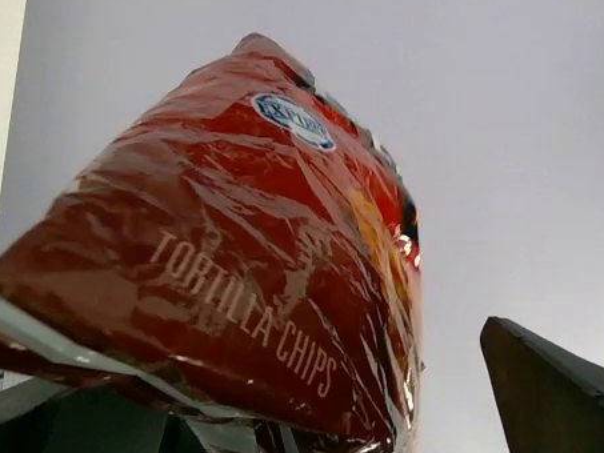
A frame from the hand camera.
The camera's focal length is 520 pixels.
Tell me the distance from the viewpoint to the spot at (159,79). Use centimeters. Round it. 72
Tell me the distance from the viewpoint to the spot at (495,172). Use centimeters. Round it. 81
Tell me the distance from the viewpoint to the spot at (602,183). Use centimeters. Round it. 84
